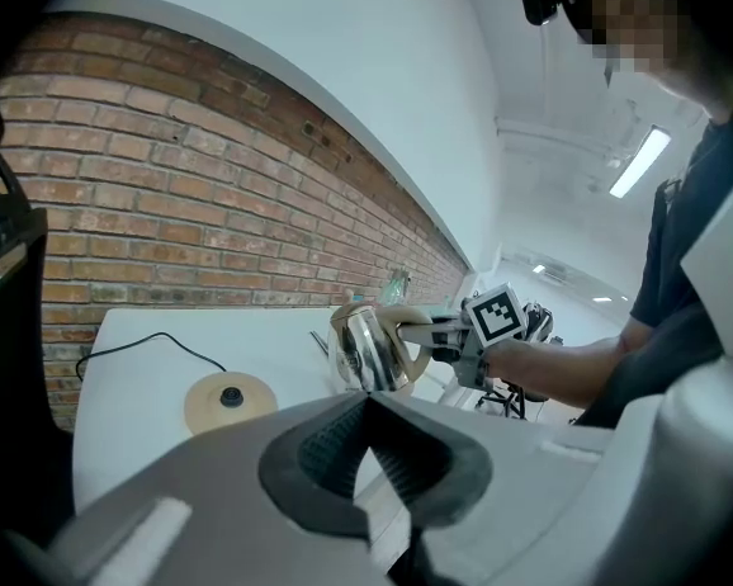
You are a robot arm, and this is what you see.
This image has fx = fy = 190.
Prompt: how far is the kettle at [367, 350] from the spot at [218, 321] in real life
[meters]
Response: 0.449 metres.

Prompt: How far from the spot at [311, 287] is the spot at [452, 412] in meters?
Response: 0.762 metres.

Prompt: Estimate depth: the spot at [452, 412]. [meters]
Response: 0.070 metres.

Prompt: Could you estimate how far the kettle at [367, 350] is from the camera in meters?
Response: 0.307 metres.

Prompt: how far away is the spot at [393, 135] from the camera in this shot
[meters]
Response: 0.585 metres.

